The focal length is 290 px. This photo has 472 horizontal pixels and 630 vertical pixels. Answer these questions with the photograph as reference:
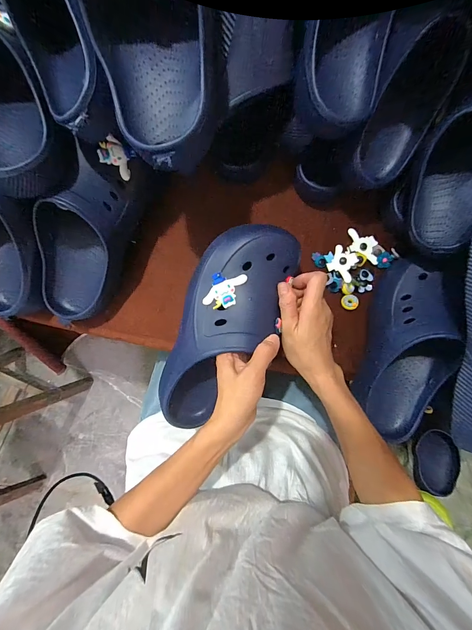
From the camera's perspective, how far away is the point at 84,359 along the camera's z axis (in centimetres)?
103.8

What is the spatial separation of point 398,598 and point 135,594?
0.737ft

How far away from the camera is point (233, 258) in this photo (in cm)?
34.4

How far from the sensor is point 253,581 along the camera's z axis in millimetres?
233

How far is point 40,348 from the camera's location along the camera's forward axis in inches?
18.78

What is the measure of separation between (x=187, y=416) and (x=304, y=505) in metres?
0.198

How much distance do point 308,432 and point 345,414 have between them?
15.2 cm

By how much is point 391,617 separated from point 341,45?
1.866 ft

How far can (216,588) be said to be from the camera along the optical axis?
0.240 m

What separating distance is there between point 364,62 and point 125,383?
1.092 m

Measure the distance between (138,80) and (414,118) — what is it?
326mm

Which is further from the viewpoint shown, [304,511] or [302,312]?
[304,511]

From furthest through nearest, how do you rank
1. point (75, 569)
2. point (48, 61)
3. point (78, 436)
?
point (78, 436), point (48, 61), point (75, 569)

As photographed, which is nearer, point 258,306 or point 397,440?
point 258,306

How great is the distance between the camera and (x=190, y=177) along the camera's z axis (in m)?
0.432

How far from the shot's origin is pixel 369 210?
435 mm

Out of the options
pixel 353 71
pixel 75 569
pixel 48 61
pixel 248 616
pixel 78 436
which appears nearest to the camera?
pixel 248 616

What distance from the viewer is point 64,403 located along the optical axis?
107.2cm

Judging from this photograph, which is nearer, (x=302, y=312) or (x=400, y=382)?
(x=302, y=312)

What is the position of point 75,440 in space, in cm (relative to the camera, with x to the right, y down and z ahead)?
(-59.0, 46.0, 107.1)

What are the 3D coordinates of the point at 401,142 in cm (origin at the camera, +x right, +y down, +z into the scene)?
(21.6, -22.4, 36.9)

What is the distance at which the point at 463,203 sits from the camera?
1.162 feet

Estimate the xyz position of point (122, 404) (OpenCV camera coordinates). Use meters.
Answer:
(-0.414, 0.328, 1.061)
